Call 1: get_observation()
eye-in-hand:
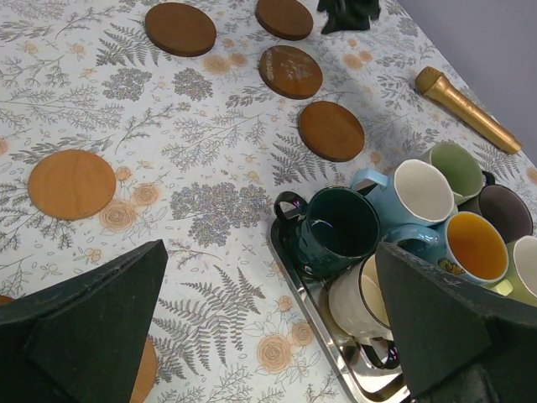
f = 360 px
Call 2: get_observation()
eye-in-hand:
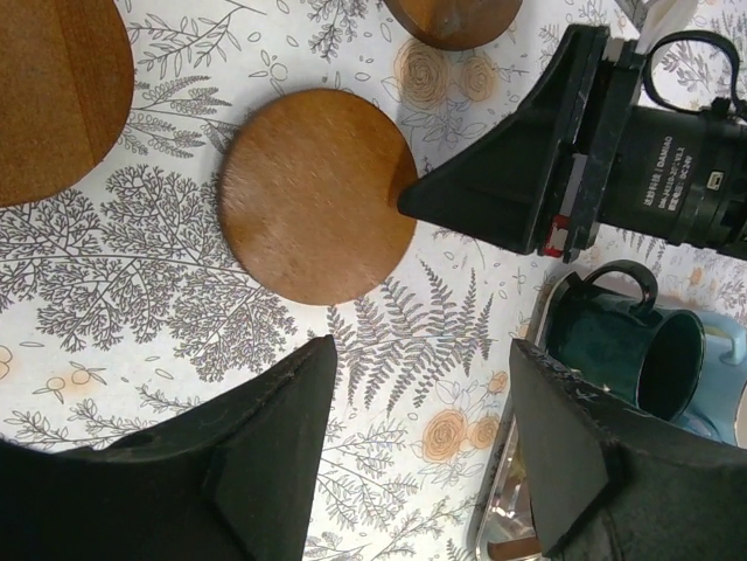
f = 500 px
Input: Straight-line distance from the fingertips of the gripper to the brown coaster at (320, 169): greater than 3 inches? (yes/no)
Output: yes
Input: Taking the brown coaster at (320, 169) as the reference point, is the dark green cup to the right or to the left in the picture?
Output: right
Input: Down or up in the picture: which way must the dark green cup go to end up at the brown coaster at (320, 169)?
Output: up
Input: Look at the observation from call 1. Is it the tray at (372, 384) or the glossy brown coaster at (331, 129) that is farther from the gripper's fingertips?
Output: the glossy brown coaster
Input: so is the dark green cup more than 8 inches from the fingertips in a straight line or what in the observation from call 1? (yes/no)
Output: yes
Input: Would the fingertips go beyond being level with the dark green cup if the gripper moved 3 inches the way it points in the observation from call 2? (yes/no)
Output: no
